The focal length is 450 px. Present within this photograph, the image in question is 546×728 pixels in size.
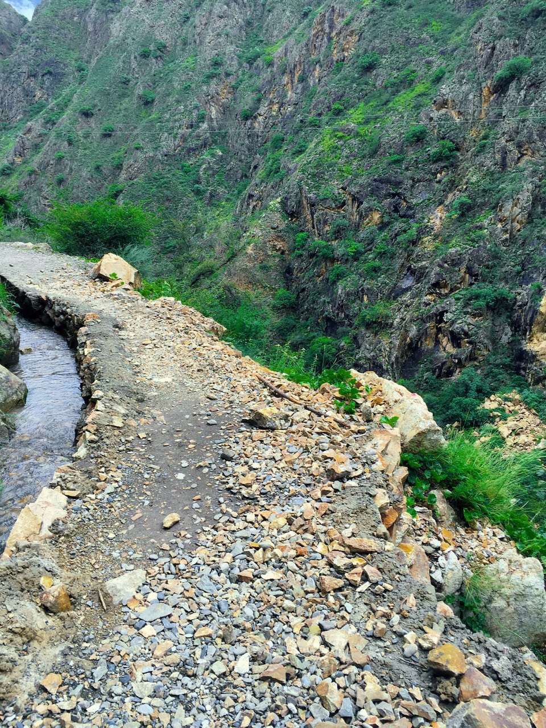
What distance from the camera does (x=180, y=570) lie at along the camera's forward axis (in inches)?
113

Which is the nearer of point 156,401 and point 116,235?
point 156,401

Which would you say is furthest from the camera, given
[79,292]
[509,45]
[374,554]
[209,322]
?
[509,45]

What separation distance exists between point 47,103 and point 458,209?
56783 millimetres

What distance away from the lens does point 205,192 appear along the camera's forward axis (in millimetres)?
42906

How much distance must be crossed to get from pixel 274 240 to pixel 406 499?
103ft

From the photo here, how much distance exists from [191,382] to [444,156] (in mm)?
26590

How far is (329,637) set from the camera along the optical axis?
2.38m

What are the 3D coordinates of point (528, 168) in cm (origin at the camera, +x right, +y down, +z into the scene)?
(1258, -966, 2208)

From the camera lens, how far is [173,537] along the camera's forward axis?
3.18m

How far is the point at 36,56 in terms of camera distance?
5884 cm

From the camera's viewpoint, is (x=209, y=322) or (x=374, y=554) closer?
(x=374, y=554)

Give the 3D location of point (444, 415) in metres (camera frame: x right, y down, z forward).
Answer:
(7.47, 2.24, 19.50)

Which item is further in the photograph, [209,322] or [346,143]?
[346,143]

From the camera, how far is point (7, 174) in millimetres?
50375

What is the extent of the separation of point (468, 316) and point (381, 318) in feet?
16.4

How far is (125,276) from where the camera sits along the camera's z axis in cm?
1022

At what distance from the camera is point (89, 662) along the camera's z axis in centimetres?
228

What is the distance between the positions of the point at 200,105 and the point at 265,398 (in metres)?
50.4

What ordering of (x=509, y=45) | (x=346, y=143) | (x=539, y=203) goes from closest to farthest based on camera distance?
(x=539, y=203)
(x=509, y=45)
(x=346, y=143)

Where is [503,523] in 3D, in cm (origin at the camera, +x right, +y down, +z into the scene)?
(219, 152, 426)

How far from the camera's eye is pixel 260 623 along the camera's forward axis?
251 cm

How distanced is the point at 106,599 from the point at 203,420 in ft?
7.18
